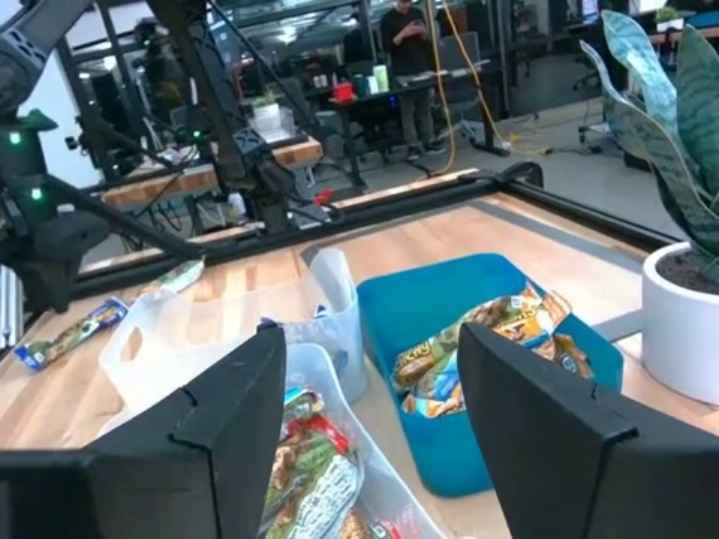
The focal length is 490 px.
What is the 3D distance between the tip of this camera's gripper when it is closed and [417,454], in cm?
18.8

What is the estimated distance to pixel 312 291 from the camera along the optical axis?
58.3 cm

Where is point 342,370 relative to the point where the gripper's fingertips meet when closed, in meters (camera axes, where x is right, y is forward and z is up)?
(-0.019, 0.258, -0.058)

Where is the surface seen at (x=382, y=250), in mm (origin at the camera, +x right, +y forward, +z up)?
(30, 662, 25)

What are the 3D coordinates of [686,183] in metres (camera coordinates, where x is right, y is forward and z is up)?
(0.182, 0.278, 0.048)

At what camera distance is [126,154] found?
73.45 inches

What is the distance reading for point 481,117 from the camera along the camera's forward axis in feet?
13.545

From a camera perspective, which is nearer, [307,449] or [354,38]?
[307,449]

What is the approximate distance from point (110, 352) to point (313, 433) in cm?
20.0

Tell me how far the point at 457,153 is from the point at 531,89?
868 mm

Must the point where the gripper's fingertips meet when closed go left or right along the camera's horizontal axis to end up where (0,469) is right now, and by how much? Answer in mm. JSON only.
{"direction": "left", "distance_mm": 30}

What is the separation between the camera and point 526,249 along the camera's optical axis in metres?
0.576

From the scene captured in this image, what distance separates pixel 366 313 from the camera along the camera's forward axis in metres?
0.410

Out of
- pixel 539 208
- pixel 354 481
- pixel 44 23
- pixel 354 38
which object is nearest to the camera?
pixel 354 481

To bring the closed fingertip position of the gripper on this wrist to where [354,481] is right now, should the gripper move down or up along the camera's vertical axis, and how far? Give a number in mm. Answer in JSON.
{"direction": "down", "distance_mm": 98}

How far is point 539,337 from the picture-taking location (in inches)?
12.04

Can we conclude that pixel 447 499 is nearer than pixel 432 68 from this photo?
Yes

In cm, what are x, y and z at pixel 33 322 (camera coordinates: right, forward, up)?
(-46.8, 67.3, -7.7)

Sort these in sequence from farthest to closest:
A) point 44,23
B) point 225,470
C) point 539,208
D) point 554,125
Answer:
point 554,125, point 539,208, point 44,23, point 225,470

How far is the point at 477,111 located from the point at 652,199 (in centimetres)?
187.5

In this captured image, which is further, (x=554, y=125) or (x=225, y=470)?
(x=554, y=125)

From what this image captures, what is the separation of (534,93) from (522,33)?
0.549m

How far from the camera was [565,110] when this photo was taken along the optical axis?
4.566 meters

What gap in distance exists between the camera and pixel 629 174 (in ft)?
10.101

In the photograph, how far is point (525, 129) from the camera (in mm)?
4459

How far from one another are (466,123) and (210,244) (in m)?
3.743

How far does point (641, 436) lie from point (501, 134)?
4594 mm
